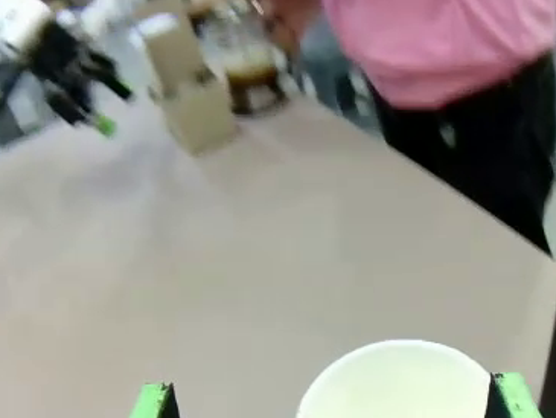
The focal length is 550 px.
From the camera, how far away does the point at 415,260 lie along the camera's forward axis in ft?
1.755

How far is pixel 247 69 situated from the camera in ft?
2.862

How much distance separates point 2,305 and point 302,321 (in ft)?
1.293

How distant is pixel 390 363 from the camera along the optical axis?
25.2cm

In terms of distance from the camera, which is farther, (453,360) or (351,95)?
(351,95)

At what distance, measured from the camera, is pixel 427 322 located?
0.467 metres

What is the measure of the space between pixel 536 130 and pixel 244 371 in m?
0.525

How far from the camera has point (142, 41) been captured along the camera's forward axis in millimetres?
807

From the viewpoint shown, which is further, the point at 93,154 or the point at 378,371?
the point at 93,154

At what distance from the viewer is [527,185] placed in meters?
0.746

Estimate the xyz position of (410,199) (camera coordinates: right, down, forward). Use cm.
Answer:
(15.0, -1.2, 61.7)

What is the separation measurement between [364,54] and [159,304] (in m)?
0.435

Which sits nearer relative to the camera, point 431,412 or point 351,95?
point 431,412

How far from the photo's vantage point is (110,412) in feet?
1.517

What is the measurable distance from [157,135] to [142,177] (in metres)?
0.140

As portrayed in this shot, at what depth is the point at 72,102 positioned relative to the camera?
0.702 m

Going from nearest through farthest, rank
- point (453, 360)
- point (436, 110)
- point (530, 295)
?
point (453, 360), point (530, 295), point (436, 110)

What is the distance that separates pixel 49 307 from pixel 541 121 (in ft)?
2.252

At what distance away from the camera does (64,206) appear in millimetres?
801

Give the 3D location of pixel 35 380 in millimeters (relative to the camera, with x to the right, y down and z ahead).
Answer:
(-250, 171, 514)

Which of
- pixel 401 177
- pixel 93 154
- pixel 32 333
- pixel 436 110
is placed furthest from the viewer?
pixel 93 154

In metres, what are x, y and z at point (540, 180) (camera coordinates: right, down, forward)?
(0.381, -0.046, 0.749)

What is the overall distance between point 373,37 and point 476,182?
0.823 feet
